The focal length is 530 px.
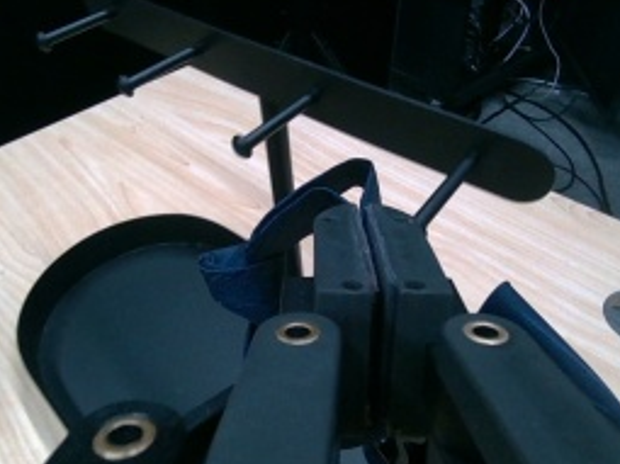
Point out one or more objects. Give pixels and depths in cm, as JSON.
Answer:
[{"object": "rack", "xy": [387, 110], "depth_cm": 18.2}, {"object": "tray", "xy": [120, 329], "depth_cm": 35.2}]

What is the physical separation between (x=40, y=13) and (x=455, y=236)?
3.234 ft

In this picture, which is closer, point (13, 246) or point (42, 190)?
point (13, 246)

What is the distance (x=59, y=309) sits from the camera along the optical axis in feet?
1.205

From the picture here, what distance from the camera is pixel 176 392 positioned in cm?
31.4

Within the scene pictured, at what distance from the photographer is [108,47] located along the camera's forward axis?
1162 millimetres

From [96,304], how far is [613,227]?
15.13 inches

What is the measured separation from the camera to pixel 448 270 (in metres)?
0.375

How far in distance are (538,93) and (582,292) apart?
1.608 metres

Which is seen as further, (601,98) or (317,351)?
(601,98)

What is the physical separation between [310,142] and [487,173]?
0.349 m

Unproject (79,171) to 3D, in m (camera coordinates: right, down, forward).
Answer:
(-0.216, -0.057, 0.497)

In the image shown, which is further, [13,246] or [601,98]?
[601,98]

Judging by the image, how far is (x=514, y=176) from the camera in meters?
0.165

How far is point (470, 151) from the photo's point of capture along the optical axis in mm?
169

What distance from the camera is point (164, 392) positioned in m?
0.315

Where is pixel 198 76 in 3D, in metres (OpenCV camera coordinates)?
(-0.132, -0.184, 0.625)

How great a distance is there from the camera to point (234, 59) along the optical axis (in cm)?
21.8
